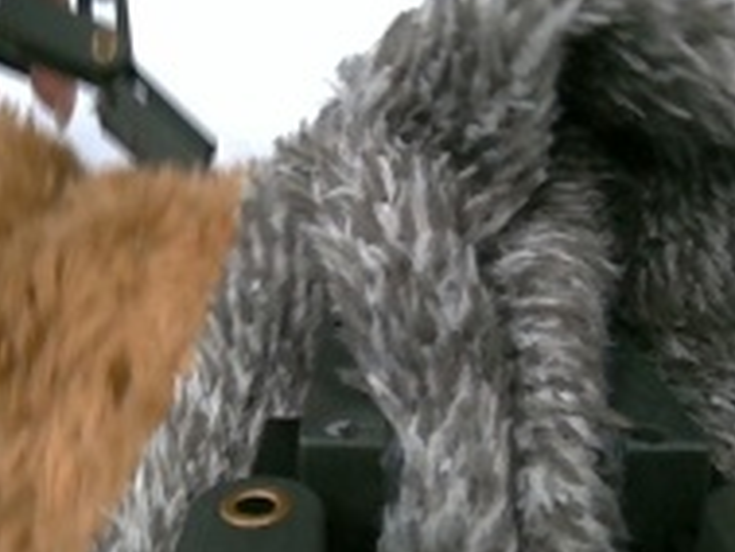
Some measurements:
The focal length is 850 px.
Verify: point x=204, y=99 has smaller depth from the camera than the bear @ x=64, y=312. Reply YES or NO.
NO

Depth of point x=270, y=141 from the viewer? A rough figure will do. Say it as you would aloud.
three hundred twenty-nine millimetres

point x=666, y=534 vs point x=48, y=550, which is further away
point x=48, y=550

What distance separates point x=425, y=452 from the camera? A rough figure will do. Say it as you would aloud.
seventy-five millimetres

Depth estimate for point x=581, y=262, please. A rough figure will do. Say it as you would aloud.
ninety millimetres

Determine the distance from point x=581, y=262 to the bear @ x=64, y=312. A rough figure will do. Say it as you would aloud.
one hundred five millimetres

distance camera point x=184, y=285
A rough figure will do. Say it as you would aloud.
one hundred sixty millimetres

